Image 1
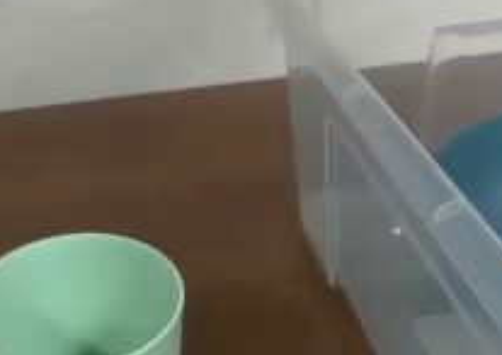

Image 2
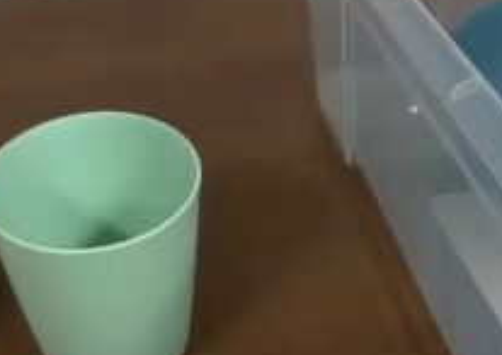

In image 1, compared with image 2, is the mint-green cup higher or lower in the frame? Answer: lower
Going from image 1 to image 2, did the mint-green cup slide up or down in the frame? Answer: up
